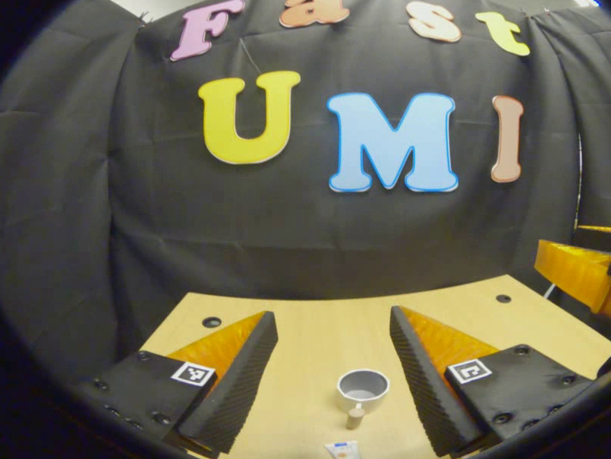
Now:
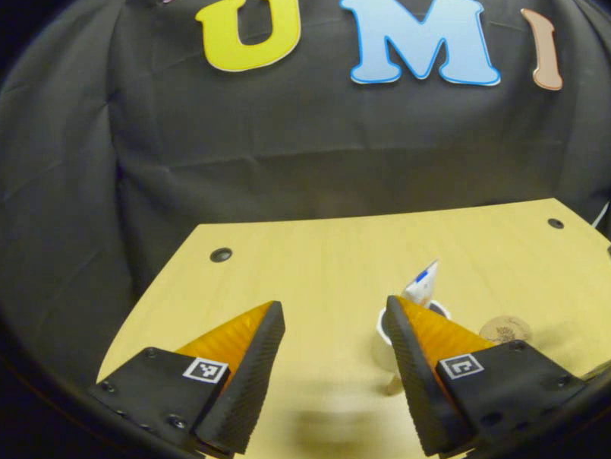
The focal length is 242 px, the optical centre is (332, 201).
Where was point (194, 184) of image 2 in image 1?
[187, 257]
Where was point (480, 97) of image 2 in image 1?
[439, 201]
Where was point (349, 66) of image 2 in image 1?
[328, 174]
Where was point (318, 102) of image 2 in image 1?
[300, 205]
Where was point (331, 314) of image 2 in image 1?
[303, 377]
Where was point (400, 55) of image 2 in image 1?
[372, 164]
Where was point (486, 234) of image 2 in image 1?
[437, 314]
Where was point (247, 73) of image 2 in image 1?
[240, 166]
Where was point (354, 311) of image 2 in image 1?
[321, 375]
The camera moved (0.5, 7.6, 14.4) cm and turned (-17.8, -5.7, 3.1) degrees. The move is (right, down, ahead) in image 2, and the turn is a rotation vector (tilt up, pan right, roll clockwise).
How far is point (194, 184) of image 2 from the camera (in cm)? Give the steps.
Same point in image 1: (187, 257)
Lens distortion: too large to triangulate
Depth: about 72.1 cm
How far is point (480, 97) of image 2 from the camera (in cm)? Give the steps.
Same point in image 1: (439, 201)
Lens distortion: too large to triangulate
Depth: about 51.9 cm
